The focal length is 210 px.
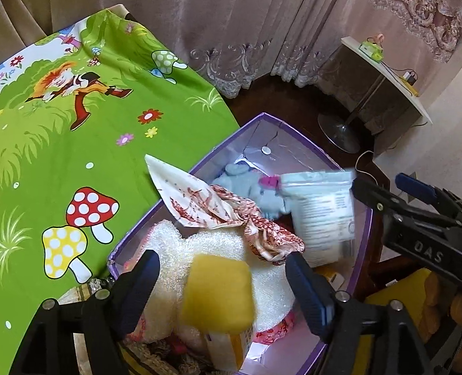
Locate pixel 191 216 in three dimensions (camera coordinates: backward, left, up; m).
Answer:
(-0.201, 0.039, -0.029)

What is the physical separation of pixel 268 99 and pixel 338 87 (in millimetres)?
683

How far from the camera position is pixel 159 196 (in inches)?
8.18

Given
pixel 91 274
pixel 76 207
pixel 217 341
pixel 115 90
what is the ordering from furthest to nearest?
pixel 115 90 > pixel 76 207 > pixel 91 274 > pixel 217 341

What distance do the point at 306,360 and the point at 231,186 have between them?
0.256m

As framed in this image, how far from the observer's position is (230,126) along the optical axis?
11.19 inches

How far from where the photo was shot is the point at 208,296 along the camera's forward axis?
137mm

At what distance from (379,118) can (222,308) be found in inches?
74.89

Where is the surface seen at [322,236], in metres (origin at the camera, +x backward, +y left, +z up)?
(-0.230, -0.112, -0.058)

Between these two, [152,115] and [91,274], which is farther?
[152,115]

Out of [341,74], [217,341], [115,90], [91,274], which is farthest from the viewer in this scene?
[341,74]

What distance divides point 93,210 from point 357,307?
0.229 m

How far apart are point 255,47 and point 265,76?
2.184 feet

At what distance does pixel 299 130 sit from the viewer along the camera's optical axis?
1314 mm

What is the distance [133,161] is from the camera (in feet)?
0.722

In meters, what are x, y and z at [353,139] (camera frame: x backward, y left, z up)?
(-1.407, -0.974, 0.389)

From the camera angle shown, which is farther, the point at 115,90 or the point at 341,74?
the point at 341,74

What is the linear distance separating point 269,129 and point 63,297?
0.355m

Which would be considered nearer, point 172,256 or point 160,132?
point 172,256

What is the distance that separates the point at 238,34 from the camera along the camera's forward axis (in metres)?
0.739

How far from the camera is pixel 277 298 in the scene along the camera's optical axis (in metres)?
0.208

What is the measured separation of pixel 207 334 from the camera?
5.21 inches

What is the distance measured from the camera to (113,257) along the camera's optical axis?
15.9cm
